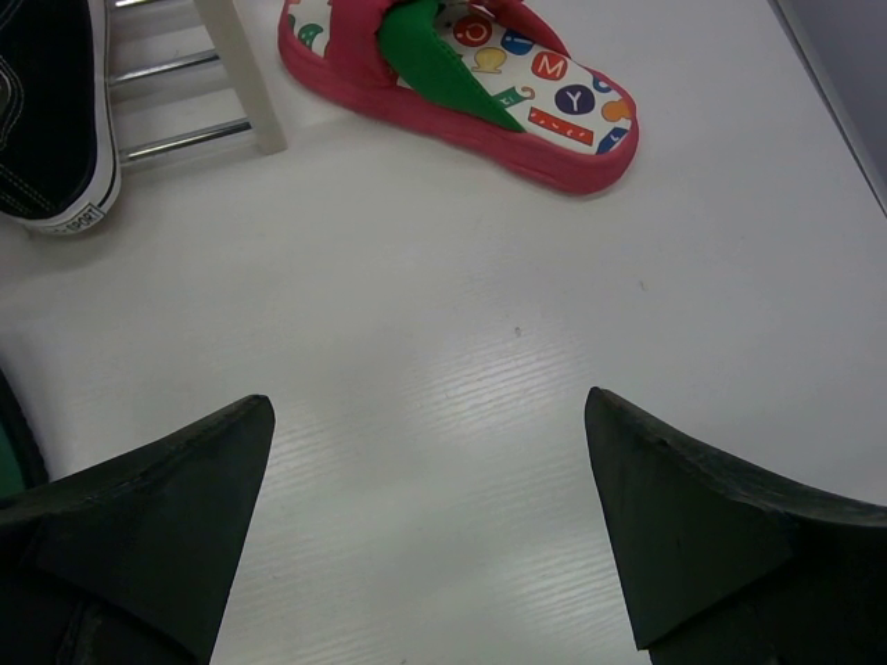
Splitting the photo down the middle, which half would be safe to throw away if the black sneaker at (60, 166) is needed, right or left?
right
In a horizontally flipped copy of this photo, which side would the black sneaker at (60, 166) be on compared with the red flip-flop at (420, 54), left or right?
right
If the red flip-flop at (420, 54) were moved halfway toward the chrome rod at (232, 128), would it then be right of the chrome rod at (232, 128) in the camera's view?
yes
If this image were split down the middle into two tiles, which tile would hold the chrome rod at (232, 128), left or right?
left
